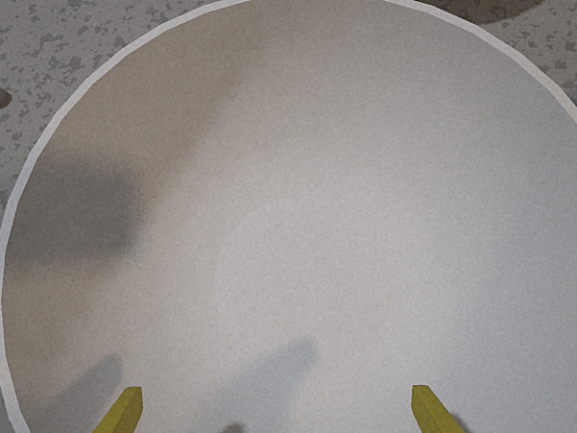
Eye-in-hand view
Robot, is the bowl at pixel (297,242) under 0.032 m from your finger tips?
nope
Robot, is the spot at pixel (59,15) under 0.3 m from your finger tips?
yep
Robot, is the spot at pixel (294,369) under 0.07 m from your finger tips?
yep
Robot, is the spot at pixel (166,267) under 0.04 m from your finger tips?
nope
